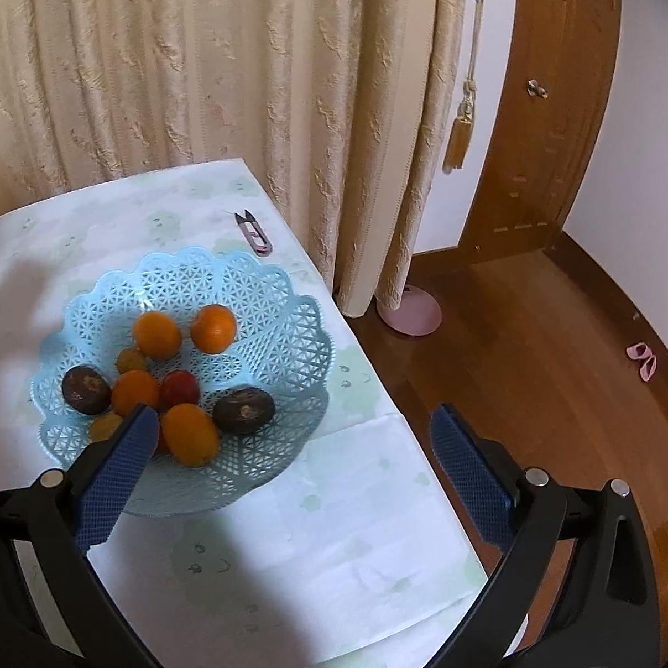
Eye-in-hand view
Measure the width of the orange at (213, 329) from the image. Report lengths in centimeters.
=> 3.4cm
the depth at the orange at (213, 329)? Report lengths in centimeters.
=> 25.0cm
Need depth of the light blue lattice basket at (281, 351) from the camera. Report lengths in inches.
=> 9.9in
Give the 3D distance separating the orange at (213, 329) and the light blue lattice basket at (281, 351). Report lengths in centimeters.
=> 5.4cm
